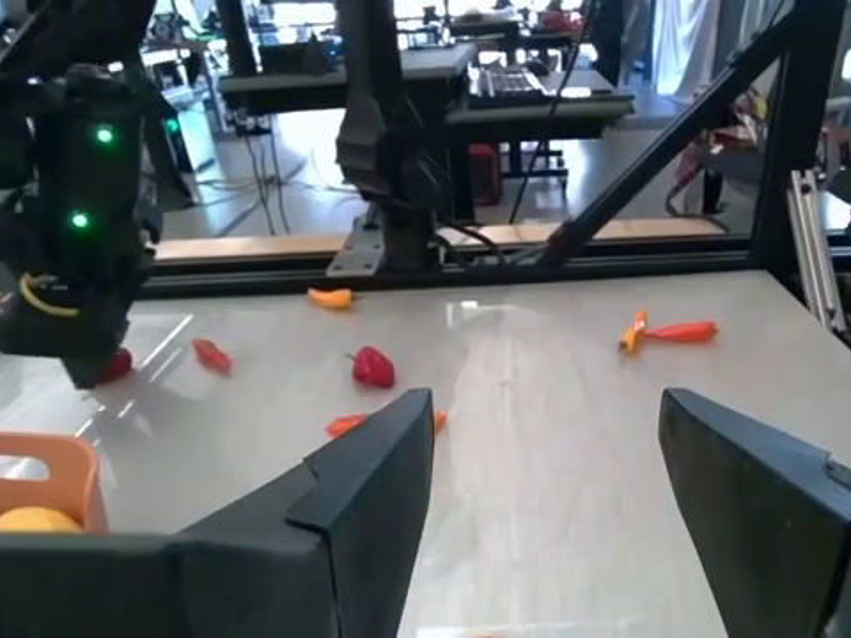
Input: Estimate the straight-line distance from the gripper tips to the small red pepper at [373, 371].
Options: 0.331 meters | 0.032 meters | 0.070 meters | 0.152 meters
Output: 0.331 meters
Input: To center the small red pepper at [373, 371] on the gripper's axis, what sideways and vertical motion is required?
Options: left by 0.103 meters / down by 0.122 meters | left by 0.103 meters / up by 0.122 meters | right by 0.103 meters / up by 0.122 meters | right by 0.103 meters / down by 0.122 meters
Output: left by 0.103 meters / down by 0.122 meters
